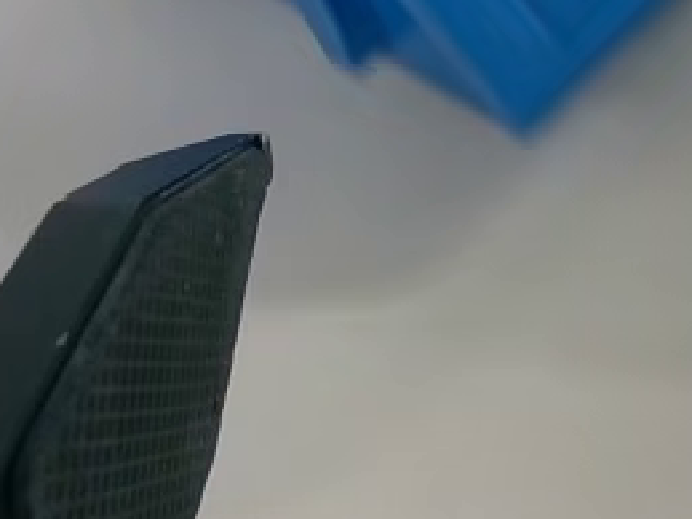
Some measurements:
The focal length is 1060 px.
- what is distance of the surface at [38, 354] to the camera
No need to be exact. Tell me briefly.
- 69 millimetres, roughly.
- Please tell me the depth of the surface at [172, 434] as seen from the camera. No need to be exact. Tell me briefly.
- Approximately 81 millimetres.
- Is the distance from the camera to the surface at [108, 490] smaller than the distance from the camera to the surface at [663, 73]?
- Yes.
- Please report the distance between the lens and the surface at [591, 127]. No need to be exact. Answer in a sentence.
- The camera is 211 millimetres from the surface at [591, 127].
